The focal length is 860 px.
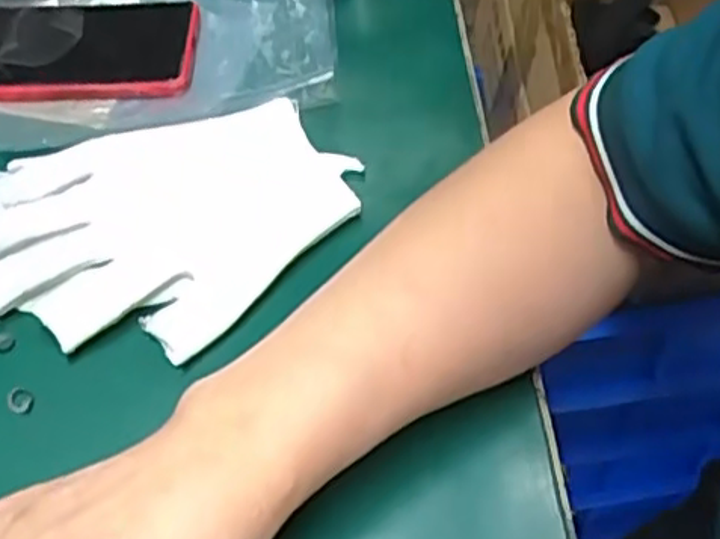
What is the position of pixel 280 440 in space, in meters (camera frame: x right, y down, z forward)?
(-0.026, 0.053, 0.274)

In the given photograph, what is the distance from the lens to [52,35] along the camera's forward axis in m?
0.53

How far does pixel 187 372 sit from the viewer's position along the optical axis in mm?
346

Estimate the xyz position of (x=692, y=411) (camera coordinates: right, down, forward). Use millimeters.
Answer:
(276, 117, 752)

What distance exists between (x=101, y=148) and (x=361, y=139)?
21.8 cm

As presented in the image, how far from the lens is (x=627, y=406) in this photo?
0.72m

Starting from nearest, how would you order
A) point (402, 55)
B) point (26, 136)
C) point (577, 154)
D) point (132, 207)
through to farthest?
point (577, 154) → point (132, 207) → point (26, 136) → point (402, 55)

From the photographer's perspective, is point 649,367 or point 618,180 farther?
point 649,367

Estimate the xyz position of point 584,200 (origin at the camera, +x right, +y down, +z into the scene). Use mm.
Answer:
(81, -26, 316)

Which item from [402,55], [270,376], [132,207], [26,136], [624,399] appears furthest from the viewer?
[624,399]

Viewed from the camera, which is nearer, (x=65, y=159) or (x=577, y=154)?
(x=577, y=154)

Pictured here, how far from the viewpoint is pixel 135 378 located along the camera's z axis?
0.34 meters

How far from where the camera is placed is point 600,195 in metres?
0.32

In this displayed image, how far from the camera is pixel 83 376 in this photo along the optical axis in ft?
1.13

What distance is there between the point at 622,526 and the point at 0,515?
781mm

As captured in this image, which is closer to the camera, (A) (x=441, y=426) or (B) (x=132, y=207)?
(A) (x=441, y=426)

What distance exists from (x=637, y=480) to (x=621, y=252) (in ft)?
1.96

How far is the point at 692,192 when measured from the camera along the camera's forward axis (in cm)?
29.1

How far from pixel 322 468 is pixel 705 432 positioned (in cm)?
61.0

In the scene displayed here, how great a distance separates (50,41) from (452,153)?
27.8 cm

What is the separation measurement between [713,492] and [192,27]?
1.214 feet

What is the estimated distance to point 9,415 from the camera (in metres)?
0.34

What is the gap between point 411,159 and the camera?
592 mm
